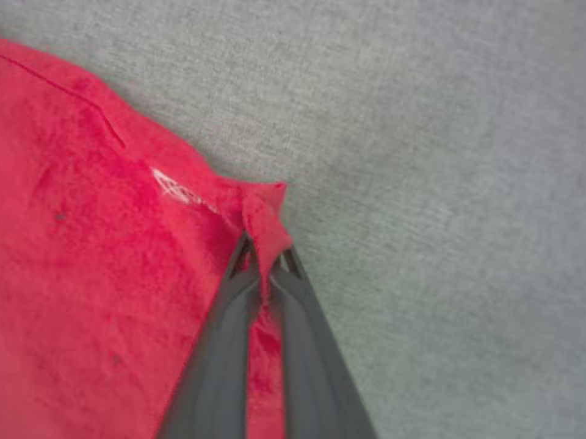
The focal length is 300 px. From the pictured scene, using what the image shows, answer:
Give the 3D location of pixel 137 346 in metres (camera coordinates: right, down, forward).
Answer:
(-0.062, 0.050, 0.111)

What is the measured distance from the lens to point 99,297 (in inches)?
4.27

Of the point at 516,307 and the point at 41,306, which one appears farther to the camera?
the point at 516,307

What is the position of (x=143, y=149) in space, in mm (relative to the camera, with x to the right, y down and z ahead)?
(-54, -26, 102)

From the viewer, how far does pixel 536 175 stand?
0.125 m

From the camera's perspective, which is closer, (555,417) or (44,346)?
(44,346)

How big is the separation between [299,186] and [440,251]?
0.200 ft

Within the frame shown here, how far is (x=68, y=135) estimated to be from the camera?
0.101 m

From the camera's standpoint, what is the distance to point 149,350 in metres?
0.112

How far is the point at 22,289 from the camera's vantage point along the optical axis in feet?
0.343

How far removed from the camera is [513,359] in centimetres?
13.0

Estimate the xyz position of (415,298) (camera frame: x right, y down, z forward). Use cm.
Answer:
(4.8, 3.1, 12.3)

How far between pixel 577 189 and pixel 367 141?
8.9 centimetres

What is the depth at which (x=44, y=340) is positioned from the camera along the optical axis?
4.21 inches

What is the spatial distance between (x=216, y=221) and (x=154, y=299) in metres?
0.040

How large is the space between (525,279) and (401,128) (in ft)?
0.260

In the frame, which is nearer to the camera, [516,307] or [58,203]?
[58,203]

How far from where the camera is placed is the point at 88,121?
0.102 meters

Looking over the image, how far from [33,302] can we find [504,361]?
0.193 meters

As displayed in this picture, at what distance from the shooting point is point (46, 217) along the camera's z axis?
10.3cm

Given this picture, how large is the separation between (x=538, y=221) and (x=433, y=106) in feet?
0.205
